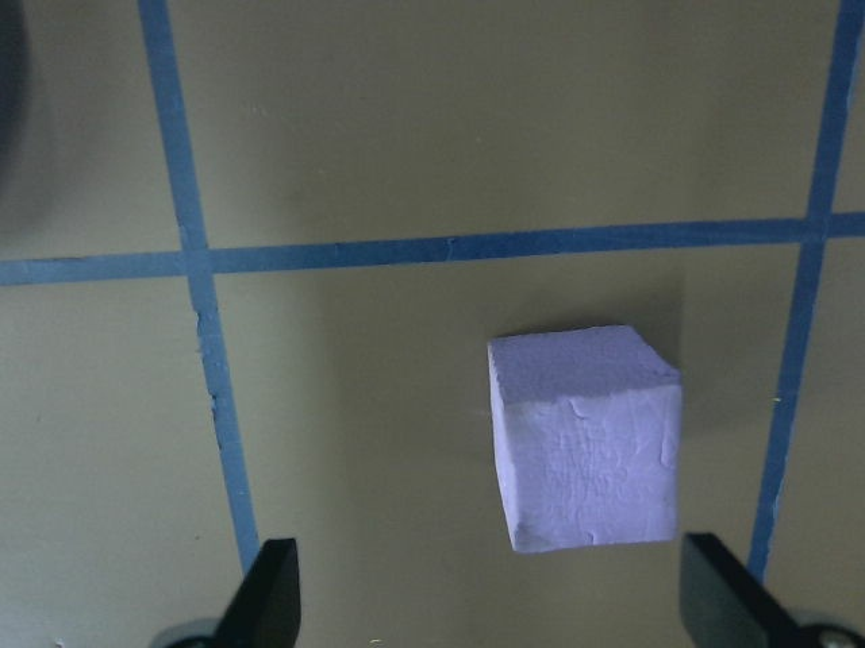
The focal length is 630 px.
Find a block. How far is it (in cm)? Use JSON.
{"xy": [584, 440], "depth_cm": 20.4}
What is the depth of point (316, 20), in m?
0.212
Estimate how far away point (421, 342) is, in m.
0.253
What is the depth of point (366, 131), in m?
0.225
